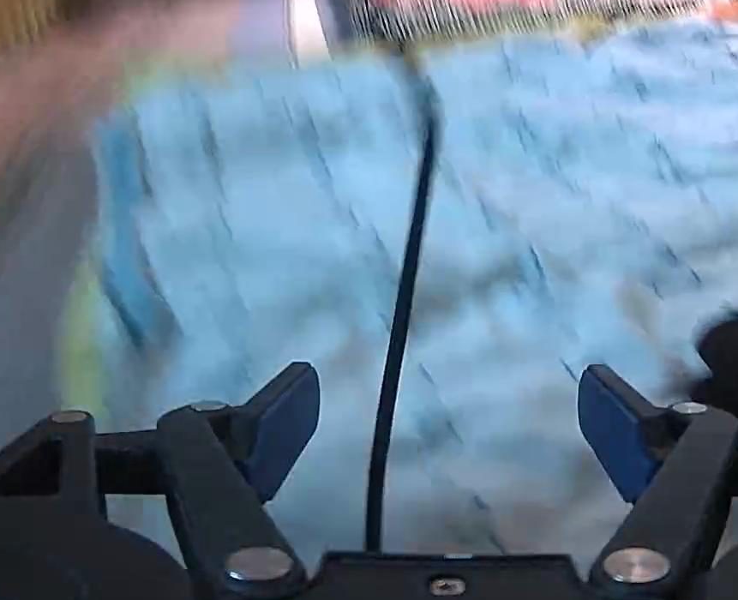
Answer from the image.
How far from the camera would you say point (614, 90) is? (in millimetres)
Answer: 496 millimetres
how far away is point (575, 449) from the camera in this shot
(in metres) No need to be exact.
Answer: 0.21 metres
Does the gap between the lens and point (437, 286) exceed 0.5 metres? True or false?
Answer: False
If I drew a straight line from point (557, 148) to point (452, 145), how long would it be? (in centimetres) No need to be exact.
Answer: 7 centimetres
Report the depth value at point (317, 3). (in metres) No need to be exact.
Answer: 1.26 metres
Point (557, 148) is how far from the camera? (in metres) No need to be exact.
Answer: 0.42 metres
